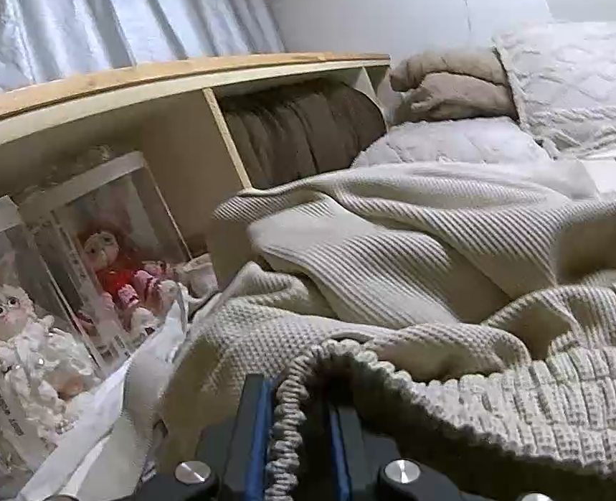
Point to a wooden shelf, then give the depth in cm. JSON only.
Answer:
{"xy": [81, 106], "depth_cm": 30.8}

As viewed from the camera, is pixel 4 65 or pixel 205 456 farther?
pixel 4 65

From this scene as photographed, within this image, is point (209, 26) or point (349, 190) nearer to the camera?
point (349, 190)

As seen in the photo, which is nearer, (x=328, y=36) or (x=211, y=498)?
(x=211, y=498)

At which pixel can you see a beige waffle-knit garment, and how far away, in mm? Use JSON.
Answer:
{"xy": [477, 286], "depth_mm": 155}

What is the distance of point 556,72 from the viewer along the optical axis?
81.7 cm

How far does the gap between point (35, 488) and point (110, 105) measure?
1.032 ft

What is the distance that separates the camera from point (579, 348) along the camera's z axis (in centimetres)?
11.2

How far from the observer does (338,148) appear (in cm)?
80.7

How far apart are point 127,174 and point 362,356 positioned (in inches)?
16.12

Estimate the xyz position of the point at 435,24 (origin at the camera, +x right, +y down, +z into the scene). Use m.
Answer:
(0.399, -0.706, 1.203)

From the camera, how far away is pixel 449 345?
0.12 meters

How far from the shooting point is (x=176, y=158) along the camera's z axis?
19.02 inches

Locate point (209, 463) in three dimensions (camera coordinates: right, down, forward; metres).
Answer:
(-0.019, 0.042, 0.078)

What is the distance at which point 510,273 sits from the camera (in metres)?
0.15

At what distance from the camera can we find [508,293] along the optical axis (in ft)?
0.49

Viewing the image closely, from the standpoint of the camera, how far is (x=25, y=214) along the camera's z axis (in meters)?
0.35

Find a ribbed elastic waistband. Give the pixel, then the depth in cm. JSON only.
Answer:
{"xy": [584, 415], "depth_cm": 9.0}

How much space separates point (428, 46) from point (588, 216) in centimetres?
128.9

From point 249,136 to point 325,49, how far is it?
0.95m
